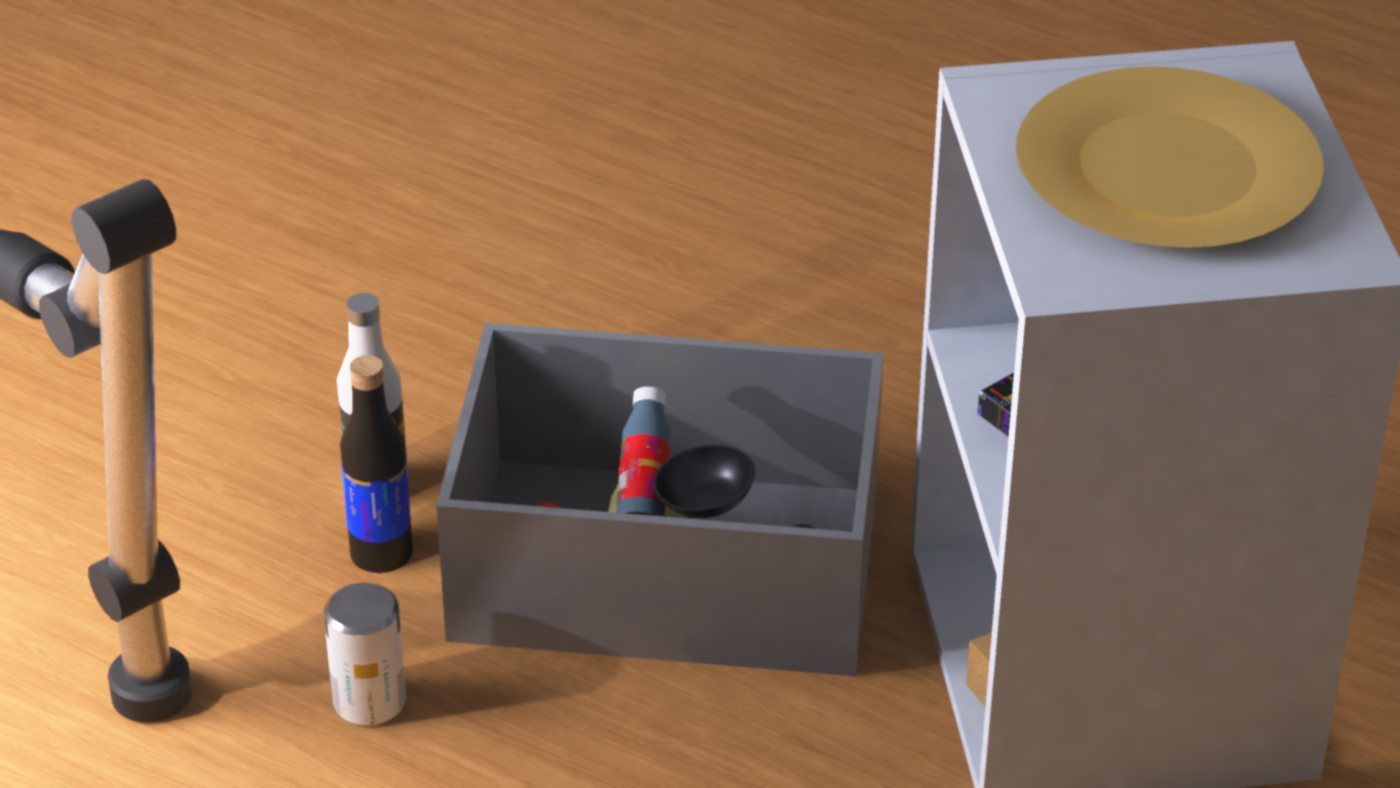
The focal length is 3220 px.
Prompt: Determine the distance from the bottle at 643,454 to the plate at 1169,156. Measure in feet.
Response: About 2.0 feet.

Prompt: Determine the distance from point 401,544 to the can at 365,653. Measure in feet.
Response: About 0.7 feet.

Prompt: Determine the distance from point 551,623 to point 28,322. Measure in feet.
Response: About 2.4 feet.

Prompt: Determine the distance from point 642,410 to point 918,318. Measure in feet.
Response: About 1.5 feet.

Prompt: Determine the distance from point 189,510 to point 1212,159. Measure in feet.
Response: About 3.6 feet.

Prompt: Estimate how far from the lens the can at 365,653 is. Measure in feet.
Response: About 9.3 feet.

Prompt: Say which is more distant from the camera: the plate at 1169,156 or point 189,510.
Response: Point 189,510.

